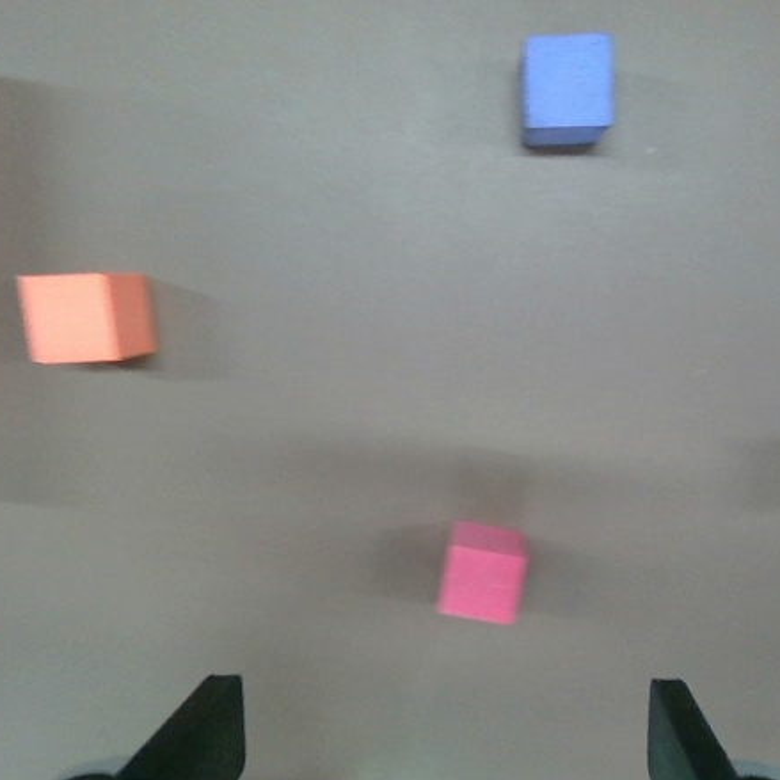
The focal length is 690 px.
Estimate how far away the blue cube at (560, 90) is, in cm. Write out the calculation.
Physical size ≈ 5.9 cm
Edges: (525, 90), (612, 90)
Size in pixels = 612 - 525 = 87 px
Distance from the camera = focal length * physical size / size in pixels = 690 * 5.9 / 87 = 46.8 cm
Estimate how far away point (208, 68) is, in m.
0.515
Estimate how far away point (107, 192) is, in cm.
53.4
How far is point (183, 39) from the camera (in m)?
0.510
